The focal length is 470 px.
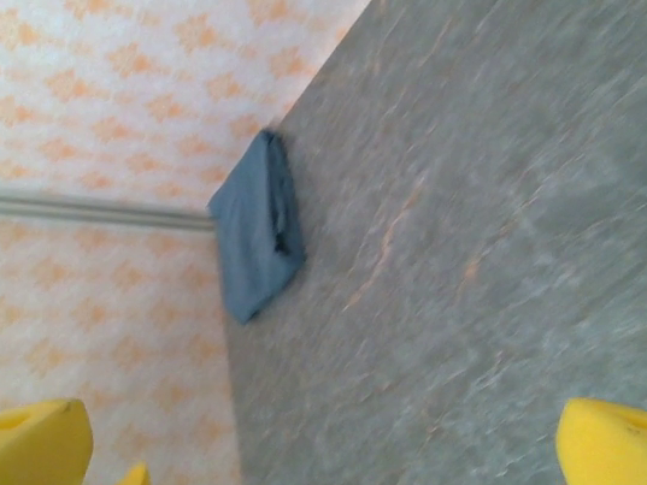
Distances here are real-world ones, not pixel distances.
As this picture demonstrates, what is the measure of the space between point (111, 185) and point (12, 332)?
28.0 centimetres

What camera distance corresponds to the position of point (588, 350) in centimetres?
31.2

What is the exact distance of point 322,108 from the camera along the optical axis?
61.3 cm

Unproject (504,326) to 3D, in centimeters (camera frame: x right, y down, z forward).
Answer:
(14.1, 6.6, 36.7)

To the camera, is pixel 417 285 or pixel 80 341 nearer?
pixel 417 285

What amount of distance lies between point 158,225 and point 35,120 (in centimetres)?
30.6

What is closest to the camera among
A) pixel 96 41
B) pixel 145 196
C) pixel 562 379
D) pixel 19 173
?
pixel 562 379

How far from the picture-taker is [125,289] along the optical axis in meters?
0.834

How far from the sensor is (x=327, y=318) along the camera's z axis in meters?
0.573

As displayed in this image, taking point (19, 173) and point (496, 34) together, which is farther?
point (19, 173)

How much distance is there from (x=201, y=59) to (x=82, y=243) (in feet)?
1.394

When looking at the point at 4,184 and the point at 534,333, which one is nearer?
the point at 534,333

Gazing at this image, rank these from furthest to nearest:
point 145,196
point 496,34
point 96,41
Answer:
1. point 145,196
2. point 96,41
3. point 496,34

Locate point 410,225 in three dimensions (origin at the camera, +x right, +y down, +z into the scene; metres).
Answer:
(0.085, -0.017, 0.463)

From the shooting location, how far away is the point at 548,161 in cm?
34.5

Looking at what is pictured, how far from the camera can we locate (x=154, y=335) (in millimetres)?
825

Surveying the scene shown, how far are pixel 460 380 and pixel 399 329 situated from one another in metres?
0.085

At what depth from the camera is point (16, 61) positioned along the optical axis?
1.818 ft

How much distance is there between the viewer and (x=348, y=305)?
0.537 m

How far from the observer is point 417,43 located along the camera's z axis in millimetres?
471

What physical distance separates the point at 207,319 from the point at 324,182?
43.0 centimetres

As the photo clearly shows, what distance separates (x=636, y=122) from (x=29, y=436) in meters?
0.348

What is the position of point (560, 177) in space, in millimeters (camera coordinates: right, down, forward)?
(170, -47, 337)
